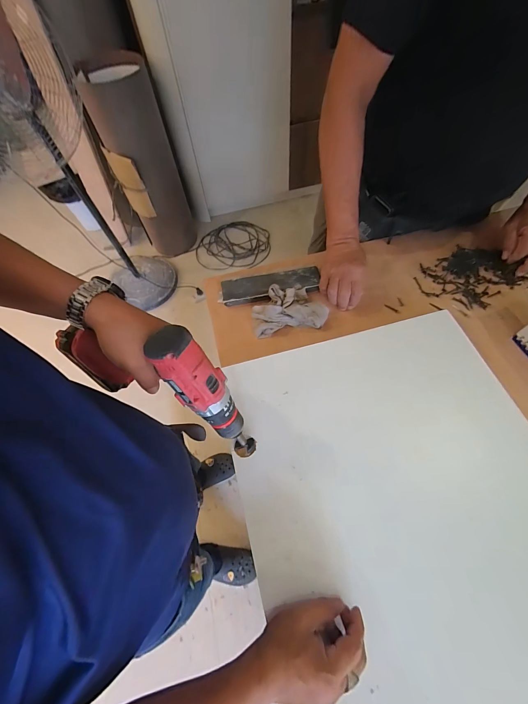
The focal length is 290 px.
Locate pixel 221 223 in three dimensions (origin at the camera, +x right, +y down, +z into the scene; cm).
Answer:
(-28.8, -87.0, 199.3)

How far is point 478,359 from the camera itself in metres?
0.523

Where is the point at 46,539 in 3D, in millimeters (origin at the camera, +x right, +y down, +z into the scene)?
(-141, 122, 191)

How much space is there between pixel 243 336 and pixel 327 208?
1.004 feet

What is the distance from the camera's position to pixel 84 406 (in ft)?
0.812

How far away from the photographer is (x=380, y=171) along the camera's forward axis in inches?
25.01

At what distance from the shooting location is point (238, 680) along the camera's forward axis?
0.988 ft

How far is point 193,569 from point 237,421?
0.833 ft

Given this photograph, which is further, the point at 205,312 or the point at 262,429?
the point at 205,312

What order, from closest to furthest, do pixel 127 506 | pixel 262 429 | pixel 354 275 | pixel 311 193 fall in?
pixel 127 506, pixel 262 429, pixel 354 275, pixel 311 193

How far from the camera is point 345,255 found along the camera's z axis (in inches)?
23.19

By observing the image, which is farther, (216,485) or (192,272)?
(192,272)

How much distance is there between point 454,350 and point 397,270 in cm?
22.3

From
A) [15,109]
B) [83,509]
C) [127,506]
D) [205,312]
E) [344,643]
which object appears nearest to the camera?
[83,509]

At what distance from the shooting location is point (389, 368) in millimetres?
570

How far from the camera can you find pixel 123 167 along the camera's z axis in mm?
1386

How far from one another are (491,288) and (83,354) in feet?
2.524

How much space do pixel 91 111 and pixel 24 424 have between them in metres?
1.669

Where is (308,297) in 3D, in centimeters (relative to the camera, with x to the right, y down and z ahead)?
(9.5, -11.4, 62.4)

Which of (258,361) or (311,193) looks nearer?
(258,361)

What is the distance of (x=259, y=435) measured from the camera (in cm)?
50.3

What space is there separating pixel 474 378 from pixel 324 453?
0.300 m

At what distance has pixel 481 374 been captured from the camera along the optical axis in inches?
20.49
